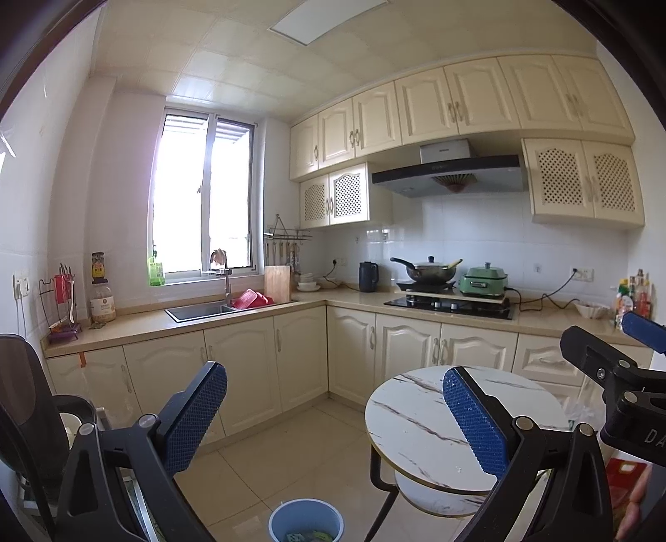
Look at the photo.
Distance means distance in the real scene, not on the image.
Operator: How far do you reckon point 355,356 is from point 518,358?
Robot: ~3.6ft.
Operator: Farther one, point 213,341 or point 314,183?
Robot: Point 314,183.
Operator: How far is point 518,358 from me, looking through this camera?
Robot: ~3.6ft.
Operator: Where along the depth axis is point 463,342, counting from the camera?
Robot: ~4.3ft.
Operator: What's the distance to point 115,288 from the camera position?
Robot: ~4.0ft.
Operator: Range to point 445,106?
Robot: ~4.3ft.
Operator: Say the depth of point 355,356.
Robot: ~6.1ft.
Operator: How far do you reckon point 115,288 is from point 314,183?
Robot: ~6.3ft.
